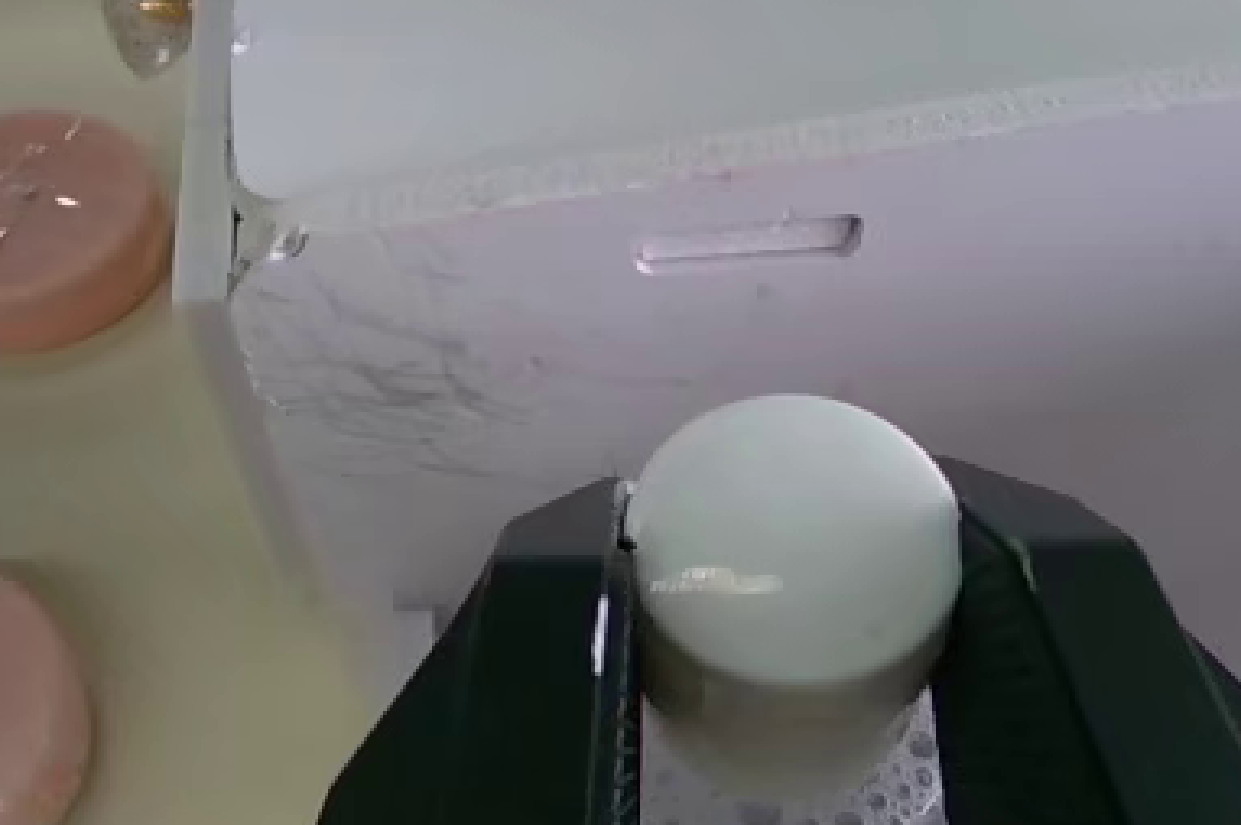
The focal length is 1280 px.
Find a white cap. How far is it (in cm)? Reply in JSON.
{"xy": [794, 524], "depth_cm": 8.6}
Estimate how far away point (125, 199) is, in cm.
25.6
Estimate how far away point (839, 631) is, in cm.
8.2
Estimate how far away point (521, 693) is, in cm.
6.9
